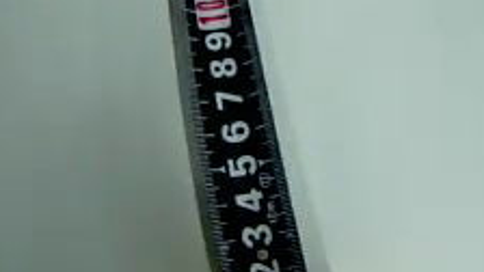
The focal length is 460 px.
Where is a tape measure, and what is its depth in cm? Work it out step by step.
Pixel: (234, 143)
Opposite edges: (181, 76), (259, 59)
Size in the image = √((259 − 181)² + (76 − 59)²) = 80 px
Physical size ≈ 2.4 cm
Depth = focal length × physical size / size in the image = 460 × 2.4 / 80 = 13.8 cm
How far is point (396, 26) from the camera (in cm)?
15.7
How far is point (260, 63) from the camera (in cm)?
13.9
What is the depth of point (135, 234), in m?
0.134
